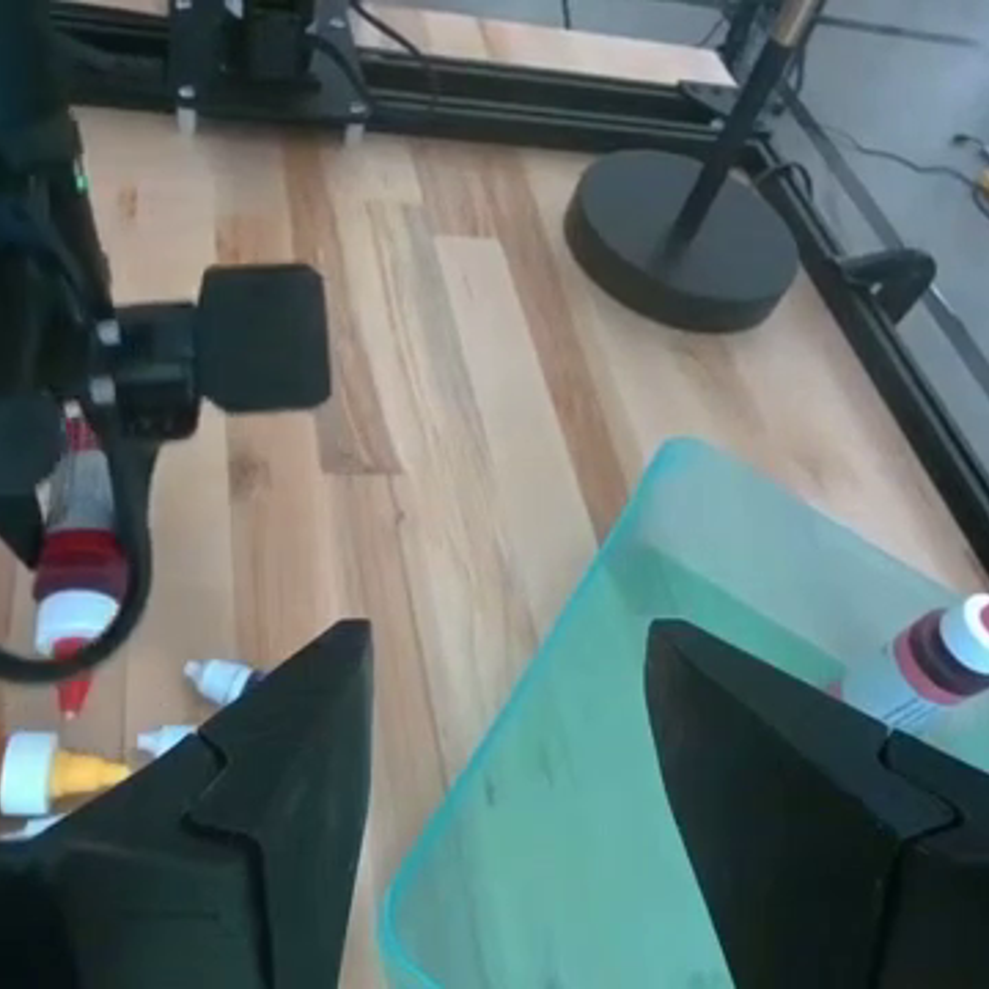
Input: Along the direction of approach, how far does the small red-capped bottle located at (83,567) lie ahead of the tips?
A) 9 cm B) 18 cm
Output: B
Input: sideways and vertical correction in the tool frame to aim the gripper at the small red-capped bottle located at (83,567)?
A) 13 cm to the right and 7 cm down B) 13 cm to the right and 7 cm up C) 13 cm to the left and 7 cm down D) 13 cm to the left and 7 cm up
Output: C
